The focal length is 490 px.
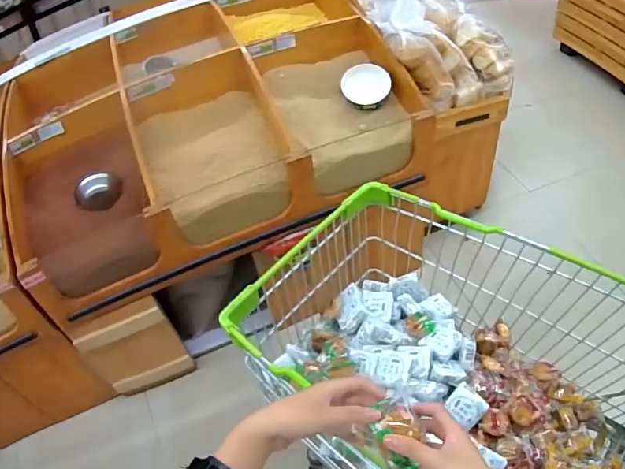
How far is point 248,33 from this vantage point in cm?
152.5

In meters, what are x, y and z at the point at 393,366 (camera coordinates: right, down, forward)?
(0.136, 0.222, 0.790)

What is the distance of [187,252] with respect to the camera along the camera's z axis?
125.7 cm

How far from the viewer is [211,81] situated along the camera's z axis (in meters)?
1.378

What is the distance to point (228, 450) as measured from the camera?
0.407m

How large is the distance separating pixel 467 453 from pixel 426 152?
108.5cm

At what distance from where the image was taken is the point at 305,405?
419mm

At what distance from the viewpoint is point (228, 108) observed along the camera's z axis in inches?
53.99

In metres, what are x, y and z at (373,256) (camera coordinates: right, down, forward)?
(0.231, 0.083, 1.843)

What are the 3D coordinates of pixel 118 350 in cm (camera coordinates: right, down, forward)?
(-59.0, 33.3, 134.6)

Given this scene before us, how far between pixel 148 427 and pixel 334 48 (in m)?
1.364

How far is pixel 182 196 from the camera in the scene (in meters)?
1.202

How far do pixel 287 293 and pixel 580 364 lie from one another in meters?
0.780

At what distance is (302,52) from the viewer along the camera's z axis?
1.444m

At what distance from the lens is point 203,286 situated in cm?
161.5

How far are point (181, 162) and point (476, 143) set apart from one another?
95.3 cm
